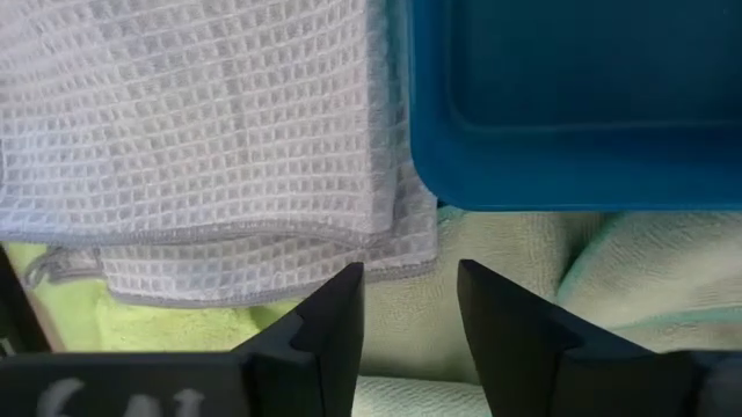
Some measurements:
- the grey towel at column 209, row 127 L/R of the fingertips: Left
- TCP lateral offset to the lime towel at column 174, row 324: Left by 13.5 centimetres
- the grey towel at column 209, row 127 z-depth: 16.4 centimetres
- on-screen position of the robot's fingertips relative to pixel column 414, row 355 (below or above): Above
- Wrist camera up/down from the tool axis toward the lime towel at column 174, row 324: Down
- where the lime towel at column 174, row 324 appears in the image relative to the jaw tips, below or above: Below
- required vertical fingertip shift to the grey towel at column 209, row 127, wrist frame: Up by 3.4 centimetres
